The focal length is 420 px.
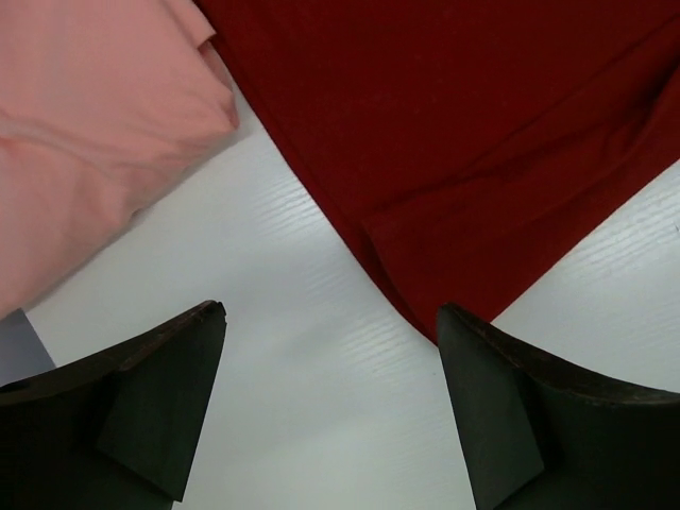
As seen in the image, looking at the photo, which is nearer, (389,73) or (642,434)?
(642,434)

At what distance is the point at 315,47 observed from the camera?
248 mm

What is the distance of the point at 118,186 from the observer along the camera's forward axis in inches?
9.74

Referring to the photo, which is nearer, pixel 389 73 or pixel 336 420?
pixel 389 73

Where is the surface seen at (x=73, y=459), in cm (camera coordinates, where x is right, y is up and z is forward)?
(-4.5, -3.3, 6.9)

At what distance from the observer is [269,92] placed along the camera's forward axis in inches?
10.06

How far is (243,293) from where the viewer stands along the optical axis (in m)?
0.284

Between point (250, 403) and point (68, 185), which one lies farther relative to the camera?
point (250, 403)

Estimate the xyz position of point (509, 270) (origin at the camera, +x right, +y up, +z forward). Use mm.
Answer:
(100, -6, 250)

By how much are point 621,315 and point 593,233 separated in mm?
54

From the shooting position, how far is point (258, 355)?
0.954 feet

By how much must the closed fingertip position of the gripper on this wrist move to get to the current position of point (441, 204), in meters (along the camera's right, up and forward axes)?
(0.062, 0.048, 0.086)

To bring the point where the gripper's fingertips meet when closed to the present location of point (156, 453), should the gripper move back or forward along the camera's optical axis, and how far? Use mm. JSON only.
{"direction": "back", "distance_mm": 52}

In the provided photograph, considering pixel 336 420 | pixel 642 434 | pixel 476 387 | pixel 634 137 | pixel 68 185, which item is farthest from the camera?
pixel 336 420

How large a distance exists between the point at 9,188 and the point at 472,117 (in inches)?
11.31

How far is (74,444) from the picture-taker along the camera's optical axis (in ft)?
0.226

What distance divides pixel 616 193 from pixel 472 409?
0.192 metres

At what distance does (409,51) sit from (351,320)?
0.557 feet

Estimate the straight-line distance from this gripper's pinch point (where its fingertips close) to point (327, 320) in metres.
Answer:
0.132

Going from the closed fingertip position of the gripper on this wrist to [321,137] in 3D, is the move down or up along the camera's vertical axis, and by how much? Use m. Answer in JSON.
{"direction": "up", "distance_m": 0.092}

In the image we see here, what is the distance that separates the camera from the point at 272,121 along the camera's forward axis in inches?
10.25

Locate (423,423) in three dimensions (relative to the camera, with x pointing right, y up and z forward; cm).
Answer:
(5.5, -11.1, 28.3)

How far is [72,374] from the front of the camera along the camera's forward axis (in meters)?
0.082

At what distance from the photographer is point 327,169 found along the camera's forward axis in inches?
10.22

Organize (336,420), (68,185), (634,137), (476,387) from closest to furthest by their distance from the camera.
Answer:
(476,387), (634,137), (68,185), (336,420)

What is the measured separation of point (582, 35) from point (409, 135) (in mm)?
108

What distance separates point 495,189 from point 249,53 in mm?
168
